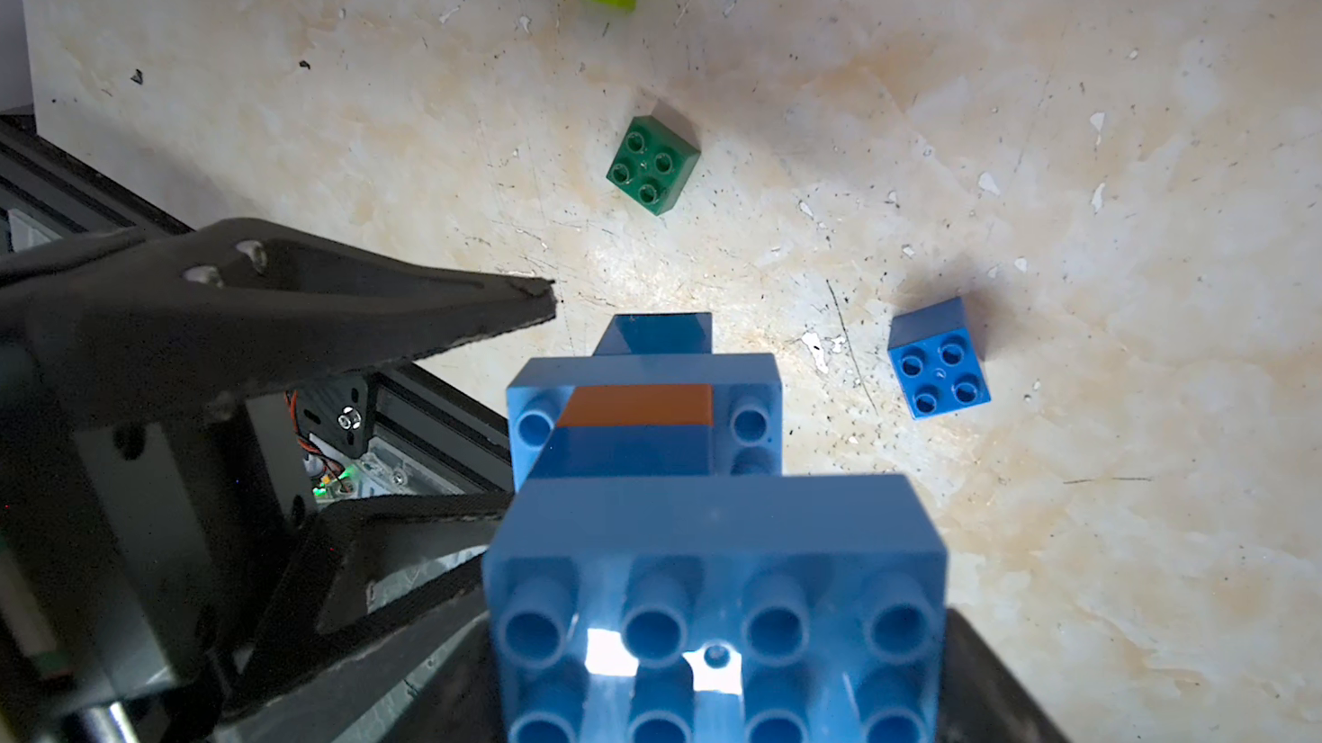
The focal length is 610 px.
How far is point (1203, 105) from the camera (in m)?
0.224
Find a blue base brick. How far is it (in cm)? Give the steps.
Pixel: (930, 350)
Opposite edges: (896, 372), (973, 349)
Size in the image = √((973 - 896)² + (372 - 349)²) = 80 px
Physical size ≈ 3.1 cm
Depth = focal length · physical size / size in the image = 610 · 3.1 / 80 = 23.6 cm
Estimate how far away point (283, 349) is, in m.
0.114
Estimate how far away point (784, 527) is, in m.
0.086
